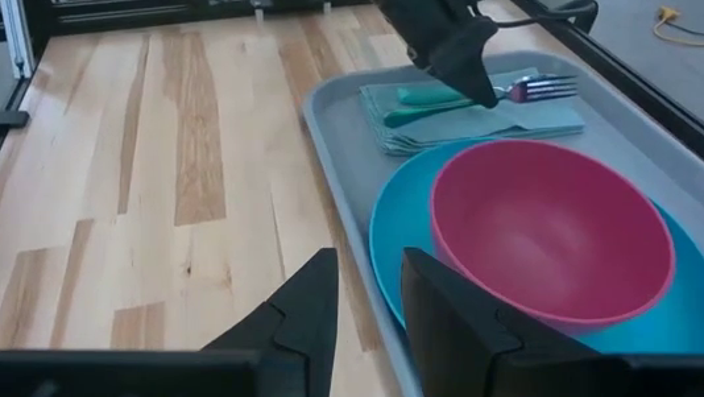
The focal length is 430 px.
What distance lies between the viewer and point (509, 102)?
51.3 centimetres

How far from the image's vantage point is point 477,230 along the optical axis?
359mm

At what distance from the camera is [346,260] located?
1.186ft

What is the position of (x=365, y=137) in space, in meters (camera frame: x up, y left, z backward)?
(0.065, -0.014, -0.464)

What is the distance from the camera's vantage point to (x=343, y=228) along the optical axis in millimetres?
384

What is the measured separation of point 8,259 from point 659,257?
481mm

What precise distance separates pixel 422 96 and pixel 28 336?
43.3 cm

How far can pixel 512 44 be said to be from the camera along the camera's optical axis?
0.619m

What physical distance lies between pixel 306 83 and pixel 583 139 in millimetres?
323

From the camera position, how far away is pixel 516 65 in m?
0.563

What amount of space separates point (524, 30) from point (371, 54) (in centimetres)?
24.5

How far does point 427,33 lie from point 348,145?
13.4cm

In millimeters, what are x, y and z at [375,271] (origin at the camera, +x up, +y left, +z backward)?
(-53, -16, -318)

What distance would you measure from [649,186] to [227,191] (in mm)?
411

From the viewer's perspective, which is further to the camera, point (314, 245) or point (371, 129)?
point (371, 129)

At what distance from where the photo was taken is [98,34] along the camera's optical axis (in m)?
0.599

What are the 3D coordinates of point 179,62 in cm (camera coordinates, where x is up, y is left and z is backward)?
(18.2, 23.0, -55.7)

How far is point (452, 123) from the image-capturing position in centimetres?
47.8

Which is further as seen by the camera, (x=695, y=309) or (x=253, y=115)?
(x=253, y=115)

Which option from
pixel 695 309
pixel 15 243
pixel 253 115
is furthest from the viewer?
pixel 253 115

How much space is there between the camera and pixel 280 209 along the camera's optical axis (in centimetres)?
39.6

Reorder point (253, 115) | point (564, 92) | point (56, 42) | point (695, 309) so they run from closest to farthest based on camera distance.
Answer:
point (695, 309), point (253, 115), point (564, 92), point (56, 42)

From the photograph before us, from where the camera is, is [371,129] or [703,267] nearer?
[703,267]
